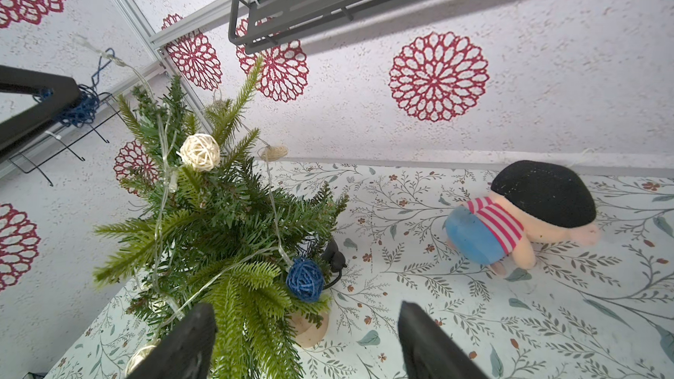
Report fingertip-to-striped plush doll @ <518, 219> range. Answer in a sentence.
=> The striped plush doll @ <518, 219> is 38.3 centimeters away.
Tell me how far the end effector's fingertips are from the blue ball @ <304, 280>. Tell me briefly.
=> About 10.8 centimeters from the blue ball @ <304, 280>.
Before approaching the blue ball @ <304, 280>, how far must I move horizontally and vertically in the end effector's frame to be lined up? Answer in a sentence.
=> To line the gripper up with the blue ball @ <304, 280> in its own frame, it should move 0.3 centimeters to the left and 7.1 centimeters down.
